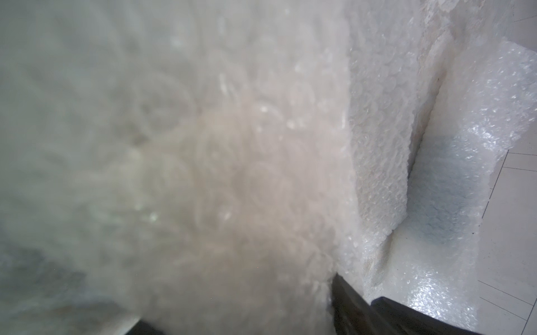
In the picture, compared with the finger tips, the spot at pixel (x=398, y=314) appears lower.
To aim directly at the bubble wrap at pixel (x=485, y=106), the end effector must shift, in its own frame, up.
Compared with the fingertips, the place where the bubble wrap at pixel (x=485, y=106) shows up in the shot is higher.
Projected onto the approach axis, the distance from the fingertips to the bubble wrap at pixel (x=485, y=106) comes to 13.1 centimeters.
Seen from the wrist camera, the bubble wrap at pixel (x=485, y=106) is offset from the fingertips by 22.1 centimeters right.
